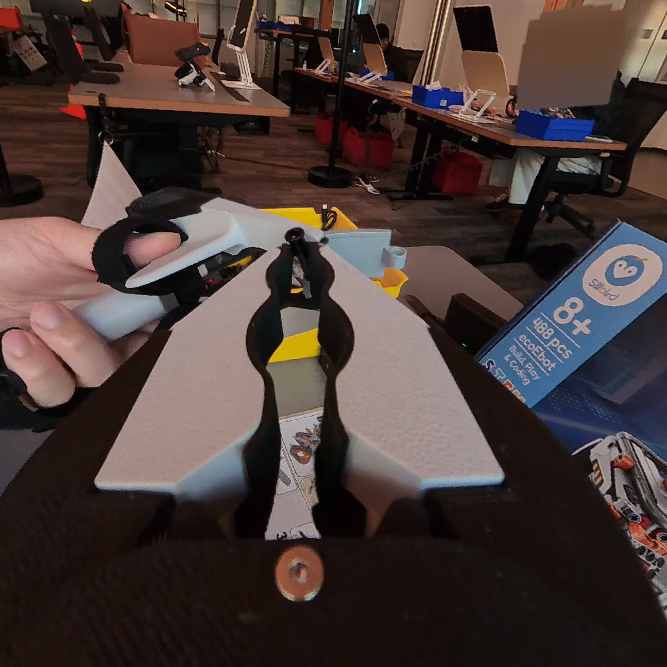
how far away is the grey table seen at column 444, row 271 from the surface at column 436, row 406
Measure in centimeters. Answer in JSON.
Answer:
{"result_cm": 65.2}
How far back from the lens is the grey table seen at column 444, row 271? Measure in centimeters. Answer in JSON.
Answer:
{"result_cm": 69.9}
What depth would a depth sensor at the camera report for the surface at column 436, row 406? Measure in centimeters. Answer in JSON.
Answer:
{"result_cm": 8.0}
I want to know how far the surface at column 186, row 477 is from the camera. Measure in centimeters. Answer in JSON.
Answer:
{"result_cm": 6.7}
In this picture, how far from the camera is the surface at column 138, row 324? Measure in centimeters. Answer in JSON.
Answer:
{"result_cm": 19.6}
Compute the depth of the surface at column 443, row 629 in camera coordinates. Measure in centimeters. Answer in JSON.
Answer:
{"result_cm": 5.1}
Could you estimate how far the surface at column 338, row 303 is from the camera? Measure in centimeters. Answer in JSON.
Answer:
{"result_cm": 10.4}
